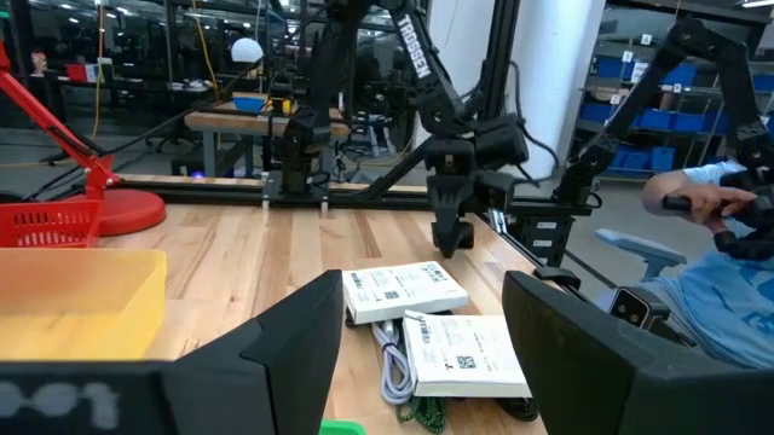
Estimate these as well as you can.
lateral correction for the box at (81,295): Left
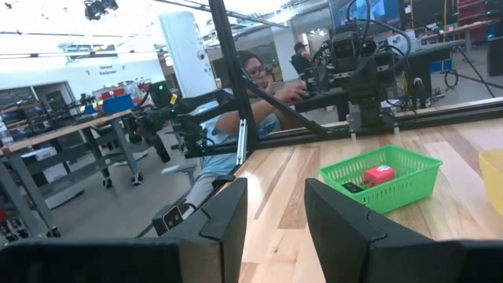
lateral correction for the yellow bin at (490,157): Right
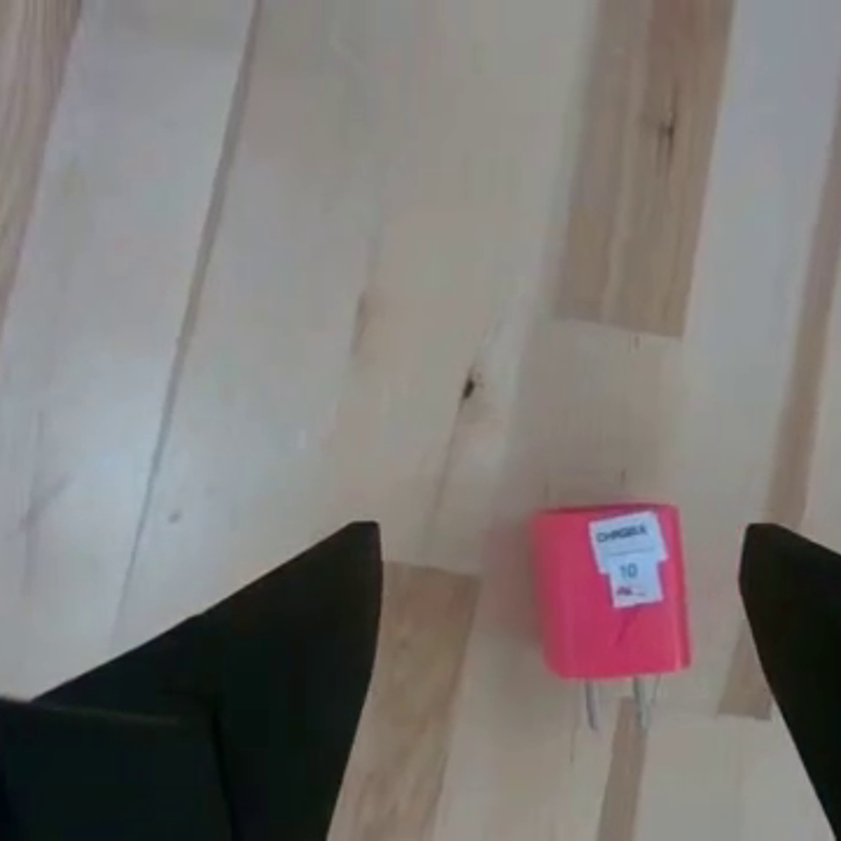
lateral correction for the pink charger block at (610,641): Right
